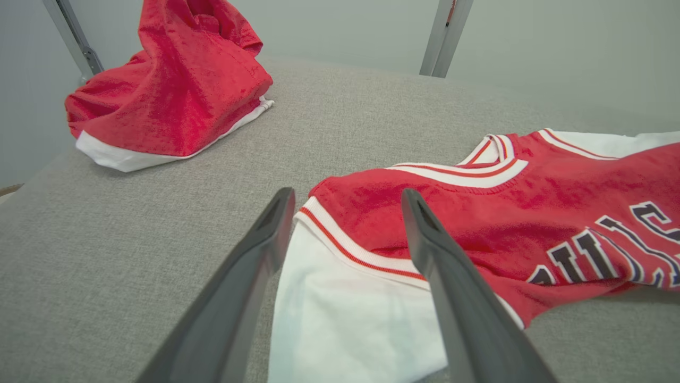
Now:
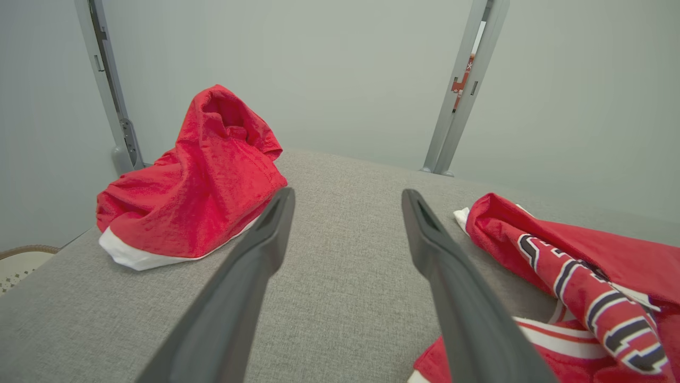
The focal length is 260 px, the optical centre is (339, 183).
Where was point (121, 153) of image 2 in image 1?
hidden
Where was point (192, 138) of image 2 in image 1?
[156, 24]
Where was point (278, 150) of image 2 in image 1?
[258, 44]
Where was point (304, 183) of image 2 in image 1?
[291, 85]
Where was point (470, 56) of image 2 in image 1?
out of view
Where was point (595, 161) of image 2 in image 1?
[597, 63]
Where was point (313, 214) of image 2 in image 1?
[305, 113]
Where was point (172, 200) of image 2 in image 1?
[145, 91]
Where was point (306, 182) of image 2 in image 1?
[293, 84]
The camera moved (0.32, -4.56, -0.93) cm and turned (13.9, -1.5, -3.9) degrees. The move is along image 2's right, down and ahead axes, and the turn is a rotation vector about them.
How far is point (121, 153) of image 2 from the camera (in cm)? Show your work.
In image 1: hidden, so can't triangulate
Estimated depth ≈ 63.4 cm
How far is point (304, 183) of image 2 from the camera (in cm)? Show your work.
In image 1: (291, 85)
Lens distortion: small
Without the rotation = (291, 85) rotated by (-13.9, 1.5, 3.9) degrees = (305, 150)
Disparity in y = 150 - 183 = -33 px
Pixels from centre = 150 - 183 = -33 px
Depth = (focal length · move down - pixels from centre · move ahead) / disparity = (260 · (-4.56) - (-33) · (-0.93)) / (-33) = (-1185.6 - 30.69) / (-33) = -1216.29 / (-33) = 36.9 cm
